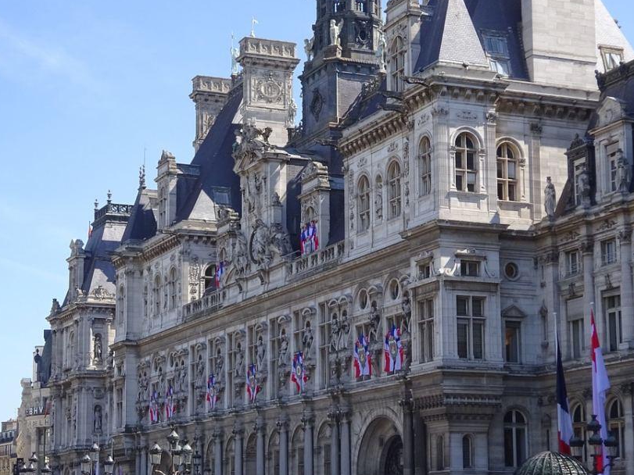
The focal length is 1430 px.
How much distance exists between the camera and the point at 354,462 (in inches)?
2375

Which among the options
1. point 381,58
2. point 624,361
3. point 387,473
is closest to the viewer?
point 624,361

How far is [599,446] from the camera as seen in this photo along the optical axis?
142ft

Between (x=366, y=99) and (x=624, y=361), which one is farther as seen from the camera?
(x=366, y=99)

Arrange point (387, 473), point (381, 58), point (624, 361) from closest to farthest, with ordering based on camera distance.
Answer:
point (624, 361)
point (387, 473)
point (381, 58)

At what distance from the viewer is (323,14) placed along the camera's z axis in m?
78.6

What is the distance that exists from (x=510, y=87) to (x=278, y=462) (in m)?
23.1

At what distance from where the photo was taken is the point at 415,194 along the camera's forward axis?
5517 centimetres

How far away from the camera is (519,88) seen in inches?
2188

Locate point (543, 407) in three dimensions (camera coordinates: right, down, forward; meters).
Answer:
(8.50, 6.38, 53.65)

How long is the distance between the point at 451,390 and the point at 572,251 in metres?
6.87

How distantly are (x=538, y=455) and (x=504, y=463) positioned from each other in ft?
61.1

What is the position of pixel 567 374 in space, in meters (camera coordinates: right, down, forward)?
(9.19, 5.03, 52.42)

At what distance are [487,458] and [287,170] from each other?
24.4 metres

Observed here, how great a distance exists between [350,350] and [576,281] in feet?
41.0

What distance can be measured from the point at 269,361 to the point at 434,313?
1828 centimetres

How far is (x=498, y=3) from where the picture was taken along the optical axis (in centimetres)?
5842

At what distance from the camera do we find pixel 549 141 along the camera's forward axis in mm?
56055

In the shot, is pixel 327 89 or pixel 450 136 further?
pixel 327 89

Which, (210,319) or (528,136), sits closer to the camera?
(528,136)

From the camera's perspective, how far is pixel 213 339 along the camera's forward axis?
254 ft

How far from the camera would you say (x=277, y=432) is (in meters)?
68.4

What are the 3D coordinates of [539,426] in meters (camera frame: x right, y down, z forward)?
(8.34, 7.09, 53.70)
